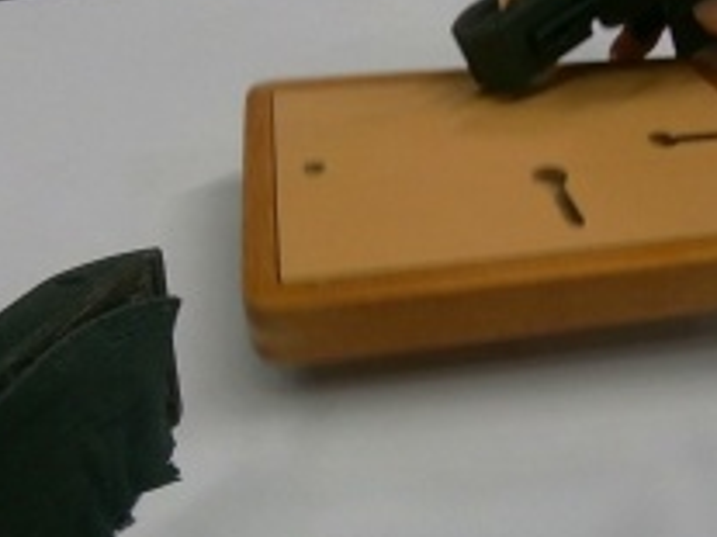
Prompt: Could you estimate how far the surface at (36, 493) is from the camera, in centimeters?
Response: 6.9 cm

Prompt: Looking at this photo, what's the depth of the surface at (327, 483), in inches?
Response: 7.2 in

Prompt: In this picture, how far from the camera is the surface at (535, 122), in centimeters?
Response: 23.4 cm

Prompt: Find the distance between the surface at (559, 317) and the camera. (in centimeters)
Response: 18.1 cm

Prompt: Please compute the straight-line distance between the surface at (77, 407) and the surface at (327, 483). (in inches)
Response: 4.6 in

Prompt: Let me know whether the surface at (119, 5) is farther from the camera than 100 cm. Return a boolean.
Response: false

